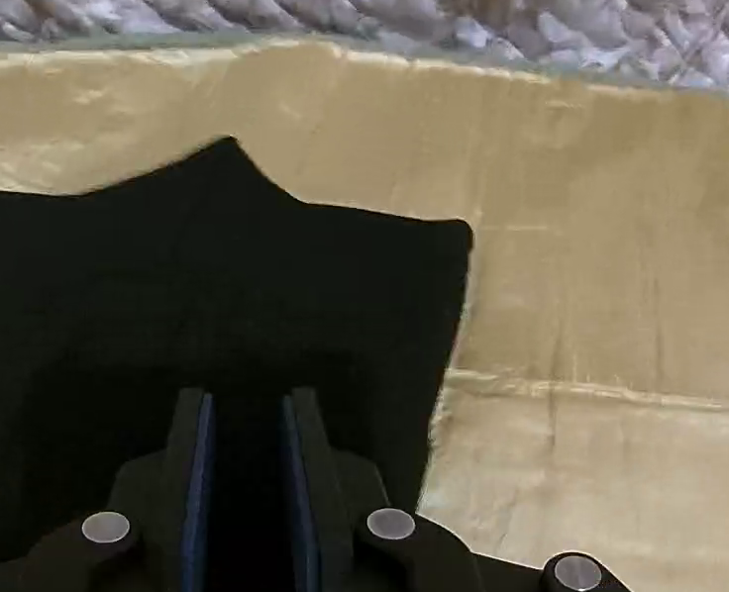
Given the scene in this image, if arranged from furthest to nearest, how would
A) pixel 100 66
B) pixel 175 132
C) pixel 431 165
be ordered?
pixel 100 66, pixel 175 132, pixel 431 165

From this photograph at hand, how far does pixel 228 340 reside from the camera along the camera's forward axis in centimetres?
16.1

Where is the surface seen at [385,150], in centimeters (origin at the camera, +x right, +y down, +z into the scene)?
(1.0, -6.1, 25.6)

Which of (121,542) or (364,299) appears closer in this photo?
(121,542)

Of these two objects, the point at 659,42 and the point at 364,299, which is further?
the point at 659,42

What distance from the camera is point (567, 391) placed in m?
0.176

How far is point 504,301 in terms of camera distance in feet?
0.656

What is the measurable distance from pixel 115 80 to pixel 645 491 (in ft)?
1.112

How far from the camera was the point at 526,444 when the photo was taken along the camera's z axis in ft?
0.550

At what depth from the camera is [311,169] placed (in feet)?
0.832

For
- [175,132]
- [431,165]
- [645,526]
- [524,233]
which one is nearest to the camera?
[645,526]

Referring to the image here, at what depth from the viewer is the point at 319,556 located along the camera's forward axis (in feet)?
0.238

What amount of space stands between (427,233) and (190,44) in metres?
0.226

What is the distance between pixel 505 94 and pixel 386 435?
0.187 meters

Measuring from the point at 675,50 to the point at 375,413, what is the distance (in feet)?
0.941

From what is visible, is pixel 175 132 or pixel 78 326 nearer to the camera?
pixel 78 326

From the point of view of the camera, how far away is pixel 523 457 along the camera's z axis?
0.541 feet

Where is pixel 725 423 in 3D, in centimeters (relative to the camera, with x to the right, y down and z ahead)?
(11.2, 3.9, 16.0)

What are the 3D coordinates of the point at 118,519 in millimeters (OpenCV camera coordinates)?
(-31, 30, 71)

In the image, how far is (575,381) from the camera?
0.584 ft

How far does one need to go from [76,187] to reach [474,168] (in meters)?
0.188

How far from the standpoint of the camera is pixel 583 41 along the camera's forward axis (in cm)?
31.0

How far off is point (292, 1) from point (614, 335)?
0.261 meters
